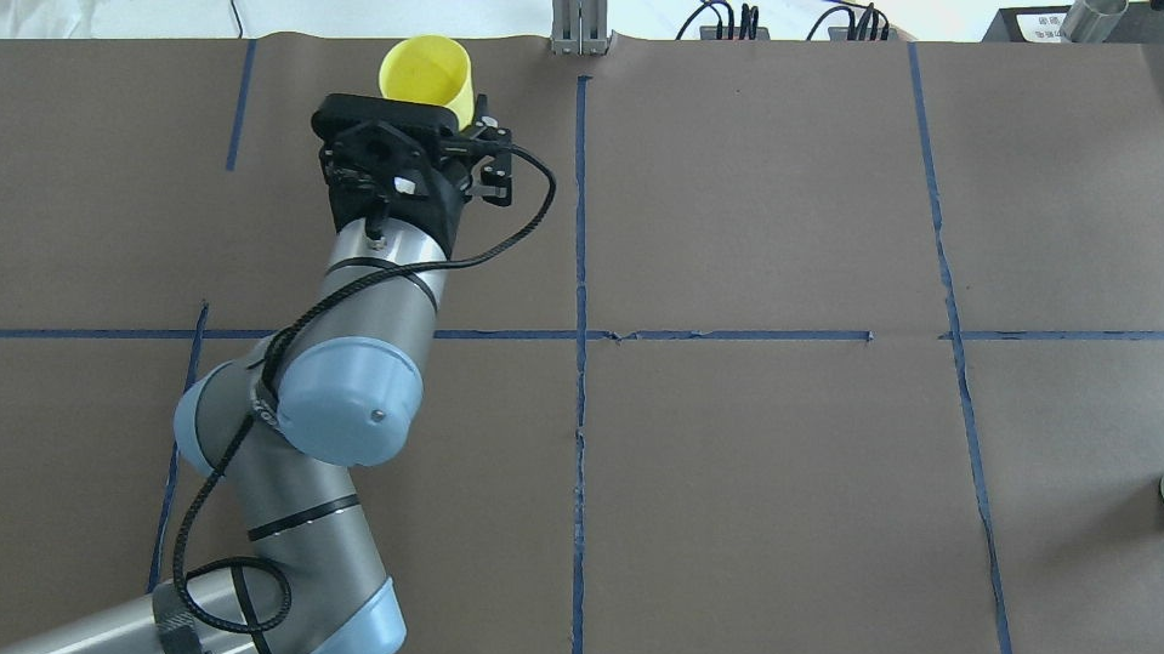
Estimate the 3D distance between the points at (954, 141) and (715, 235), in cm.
31.3
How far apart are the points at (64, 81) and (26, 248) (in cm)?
23.7
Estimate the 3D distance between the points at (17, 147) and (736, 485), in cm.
90.2
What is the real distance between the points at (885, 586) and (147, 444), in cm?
73.9
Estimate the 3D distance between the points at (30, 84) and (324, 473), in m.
0.809
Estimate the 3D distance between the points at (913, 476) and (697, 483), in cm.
21.7
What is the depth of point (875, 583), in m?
0.808
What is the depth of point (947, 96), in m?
1.015
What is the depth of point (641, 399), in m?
0.870
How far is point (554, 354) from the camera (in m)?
0.888
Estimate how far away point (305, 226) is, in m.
0.939
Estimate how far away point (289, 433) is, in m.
0.500
